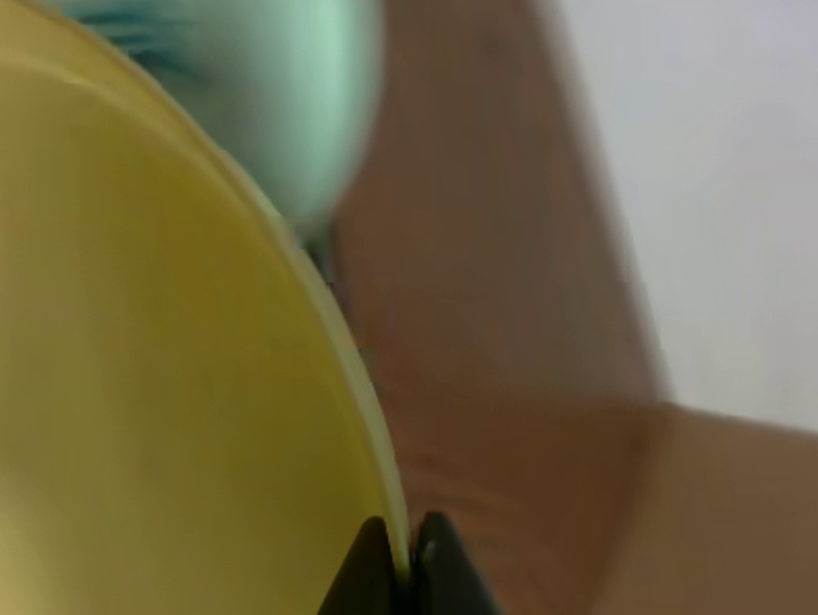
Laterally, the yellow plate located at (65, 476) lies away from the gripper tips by 6 centimeters to the left.
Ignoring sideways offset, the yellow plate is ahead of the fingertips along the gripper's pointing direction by 4 centimeters.
